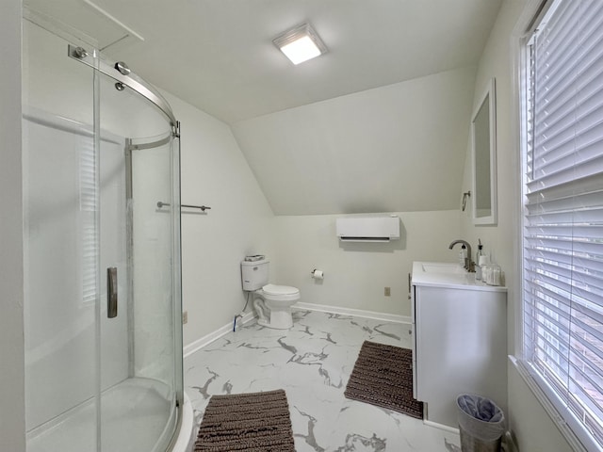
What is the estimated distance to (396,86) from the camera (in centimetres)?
207

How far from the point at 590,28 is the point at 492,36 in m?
0.98

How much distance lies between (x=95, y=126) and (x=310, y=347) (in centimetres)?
229

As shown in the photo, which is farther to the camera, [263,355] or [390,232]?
[390,232]

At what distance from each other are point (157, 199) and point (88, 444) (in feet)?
4.28

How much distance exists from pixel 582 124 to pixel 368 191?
7.08 feet

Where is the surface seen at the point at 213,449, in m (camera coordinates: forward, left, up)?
(1.29, 0.45, -1.15)

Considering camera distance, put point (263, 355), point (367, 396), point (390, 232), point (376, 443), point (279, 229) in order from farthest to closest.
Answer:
point (279, 229)
point (390, 232)
point (263, 355)
point (367, 396)
point (376, 443)

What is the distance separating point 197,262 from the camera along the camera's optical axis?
7.86 ft

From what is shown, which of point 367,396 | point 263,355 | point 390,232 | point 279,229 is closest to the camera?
point 367,396

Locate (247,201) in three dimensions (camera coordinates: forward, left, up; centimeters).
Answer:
(312, 67, 30)

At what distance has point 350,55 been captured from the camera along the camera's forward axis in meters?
1.70

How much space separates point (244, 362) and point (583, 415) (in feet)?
6.50

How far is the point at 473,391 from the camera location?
137 cm

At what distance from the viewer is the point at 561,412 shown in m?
0.81

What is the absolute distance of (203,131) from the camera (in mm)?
2475

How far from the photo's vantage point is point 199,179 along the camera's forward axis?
2420mm

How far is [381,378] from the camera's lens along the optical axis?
1.87m

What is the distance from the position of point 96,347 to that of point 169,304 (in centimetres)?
48

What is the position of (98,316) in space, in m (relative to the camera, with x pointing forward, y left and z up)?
(1.33, 1.07, -0.48)

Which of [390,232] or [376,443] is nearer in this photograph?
[376,443]

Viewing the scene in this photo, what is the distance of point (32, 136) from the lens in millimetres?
1284

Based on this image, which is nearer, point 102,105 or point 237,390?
point 102,105
